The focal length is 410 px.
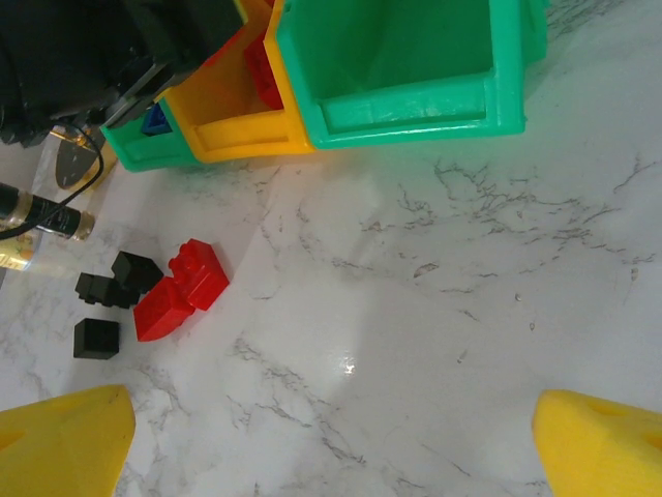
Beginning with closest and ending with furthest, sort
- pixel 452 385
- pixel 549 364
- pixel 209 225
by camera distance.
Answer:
pixel 549 364
pixel 452 385
pixel 209 225

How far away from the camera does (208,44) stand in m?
0.19

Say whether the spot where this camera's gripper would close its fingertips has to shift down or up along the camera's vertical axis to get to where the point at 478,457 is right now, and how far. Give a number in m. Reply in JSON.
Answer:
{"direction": "down", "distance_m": 0.056}

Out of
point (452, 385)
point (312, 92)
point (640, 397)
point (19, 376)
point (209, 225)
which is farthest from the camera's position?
point (19, 376)

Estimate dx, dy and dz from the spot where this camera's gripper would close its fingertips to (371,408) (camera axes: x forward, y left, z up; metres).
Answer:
(0.124, -0.021, -0.048)

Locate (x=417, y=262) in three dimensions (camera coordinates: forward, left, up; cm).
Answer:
(22.4, -4.8, -0.6)

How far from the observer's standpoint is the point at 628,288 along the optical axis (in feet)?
0.54

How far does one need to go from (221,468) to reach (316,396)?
3.54 inches

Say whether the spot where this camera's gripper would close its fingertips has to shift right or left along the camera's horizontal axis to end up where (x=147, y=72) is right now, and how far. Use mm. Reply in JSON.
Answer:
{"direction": "left", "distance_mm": 78}

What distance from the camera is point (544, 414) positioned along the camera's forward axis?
8.9 centimetres

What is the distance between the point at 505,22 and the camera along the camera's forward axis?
159 mm

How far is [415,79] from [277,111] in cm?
8.8

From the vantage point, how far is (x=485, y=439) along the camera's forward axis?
0.18 meters

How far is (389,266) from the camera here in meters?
0.23

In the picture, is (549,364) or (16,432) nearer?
(16,432)

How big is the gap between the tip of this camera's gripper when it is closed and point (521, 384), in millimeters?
122

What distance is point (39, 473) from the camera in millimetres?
66

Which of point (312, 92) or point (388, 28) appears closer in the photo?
point (312, 92)

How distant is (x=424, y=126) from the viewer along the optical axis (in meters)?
0.20

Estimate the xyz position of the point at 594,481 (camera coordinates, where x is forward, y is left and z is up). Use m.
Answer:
(0.074, -0.048, -0.042)

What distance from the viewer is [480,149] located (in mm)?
220

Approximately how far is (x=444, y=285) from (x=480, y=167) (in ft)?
0.22

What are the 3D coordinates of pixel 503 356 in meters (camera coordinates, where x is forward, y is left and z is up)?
(0.186, -0.079, -0.048)

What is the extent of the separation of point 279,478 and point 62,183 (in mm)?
479

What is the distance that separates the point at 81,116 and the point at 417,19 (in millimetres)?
210

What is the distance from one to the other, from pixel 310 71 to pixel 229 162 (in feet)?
0.49

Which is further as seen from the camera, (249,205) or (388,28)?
(249,205)
